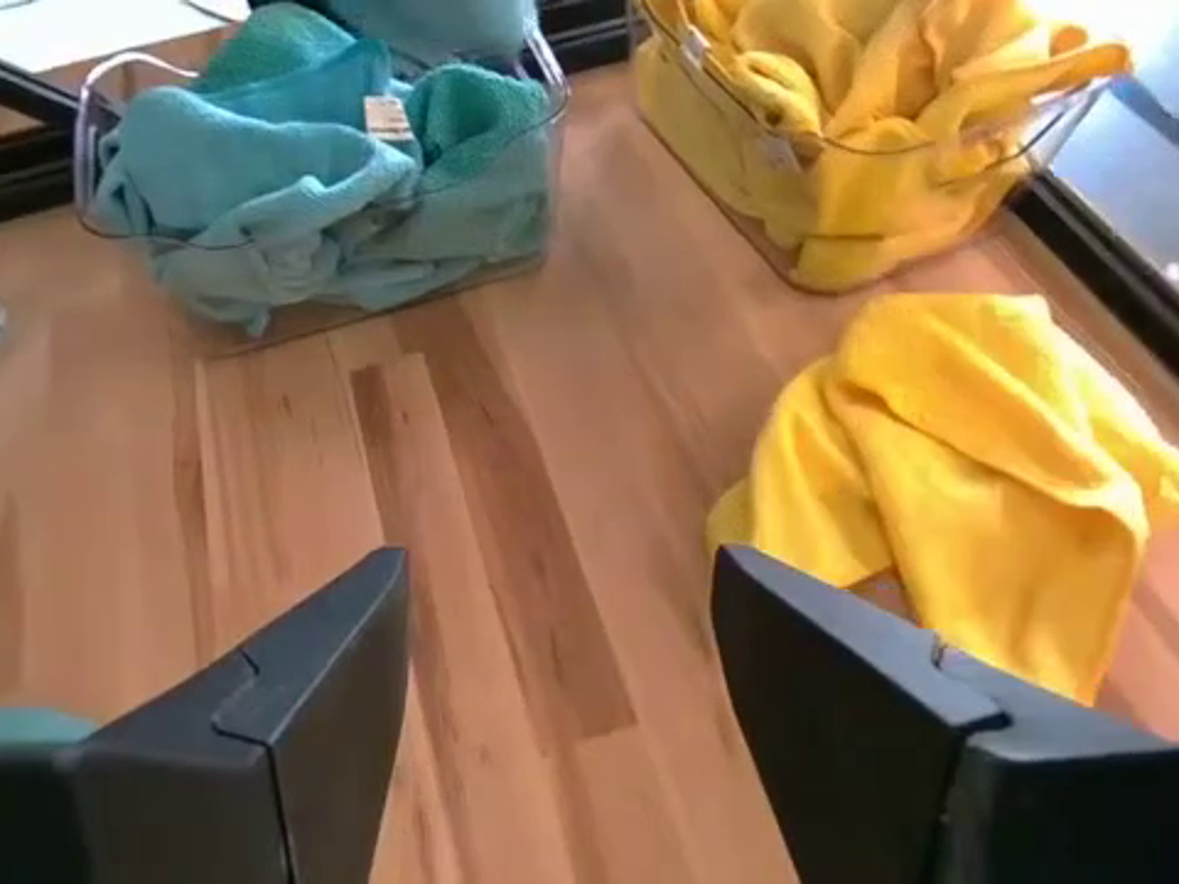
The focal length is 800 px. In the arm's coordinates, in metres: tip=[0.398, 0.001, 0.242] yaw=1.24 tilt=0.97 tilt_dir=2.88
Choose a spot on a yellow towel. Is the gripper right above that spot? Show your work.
Yellow towel: pixel (976, 467)
Going straight down, the gripper lands at: (597, 847)
Gap right in the picture ≈ 0.183 m
Gap up in the picture ≈ 0.150 m
Picture right, in the arm's axes = (cos(yaw), sin(yaw)) = (cos(1.24), sin(1.24)) = (0.325, 0.946)
Picture up, in the arm's axes = (-sin(yaw), cos(yaw)) = (-0.946, 0.325)
Move = gap right × picture right + gap up × picture up = 0.183 × (0.325, 0.946) + 0.150 × (-0.946, 0.325) = (-0.082, 0.222) m
Goal = tip + move = (0.398, 0.001) + (-0.082, 0.222) = (0.316, 0.223) m
Length of the move = √((-0.082)² + 0.222²) = 0.237 m
Lined up (within 0.02 m)? 0.237 ≥ 0.02, so no
